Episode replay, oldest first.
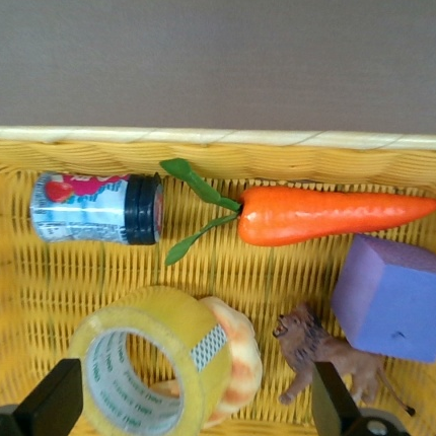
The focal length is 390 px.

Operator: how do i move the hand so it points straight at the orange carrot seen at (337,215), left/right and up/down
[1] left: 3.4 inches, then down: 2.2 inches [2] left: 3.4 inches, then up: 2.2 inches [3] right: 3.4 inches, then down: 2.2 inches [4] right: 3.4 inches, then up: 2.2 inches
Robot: [4]
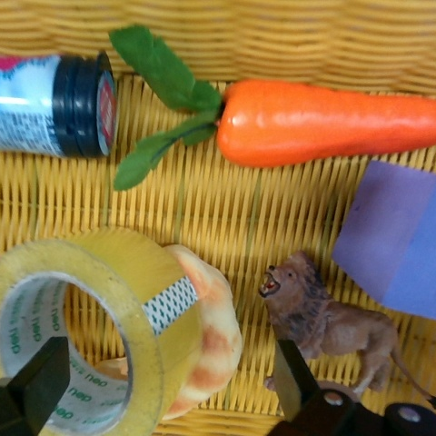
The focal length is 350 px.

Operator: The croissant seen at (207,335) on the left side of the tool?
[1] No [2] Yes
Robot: [1]
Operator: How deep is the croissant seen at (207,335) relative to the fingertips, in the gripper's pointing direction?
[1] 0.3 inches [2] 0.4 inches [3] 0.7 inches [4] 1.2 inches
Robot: [4]
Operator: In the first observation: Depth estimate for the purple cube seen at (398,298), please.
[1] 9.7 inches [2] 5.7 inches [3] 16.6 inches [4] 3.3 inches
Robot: [1]
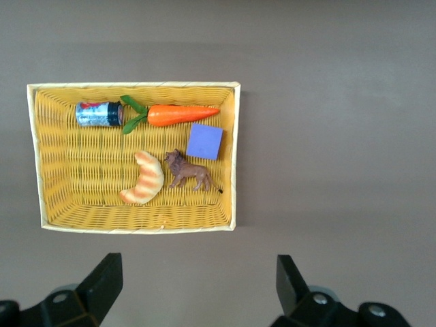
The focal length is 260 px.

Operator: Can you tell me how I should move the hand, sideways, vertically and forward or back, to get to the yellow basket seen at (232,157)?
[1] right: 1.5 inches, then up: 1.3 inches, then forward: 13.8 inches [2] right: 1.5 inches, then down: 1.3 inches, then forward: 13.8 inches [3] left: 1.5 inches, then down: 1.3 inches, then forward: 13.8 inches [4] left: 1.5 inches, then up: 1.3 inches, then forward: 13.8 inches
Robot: [1]
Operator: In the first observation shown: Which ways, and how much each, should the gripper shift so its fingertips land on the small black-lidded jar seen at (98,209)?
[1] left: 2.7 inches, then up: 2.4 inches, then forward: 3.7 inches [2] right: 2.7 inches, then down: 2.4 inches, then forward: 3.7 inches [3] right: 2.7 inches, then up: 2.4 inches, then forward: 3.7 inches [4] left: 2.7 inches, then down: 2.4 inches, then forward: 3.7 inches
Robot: [1]
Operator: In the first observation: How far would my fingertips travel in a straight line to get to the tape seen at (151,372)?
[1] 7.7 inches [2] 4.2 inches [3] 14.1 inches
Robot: [1]
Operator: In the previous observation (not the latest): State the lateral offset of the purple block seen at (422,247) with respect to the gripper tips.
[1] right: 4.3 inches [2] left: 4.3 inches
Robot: [1]
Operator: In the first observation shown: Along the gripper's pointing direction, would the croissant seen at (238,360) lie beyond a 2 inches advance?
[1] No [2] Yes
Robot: [2]
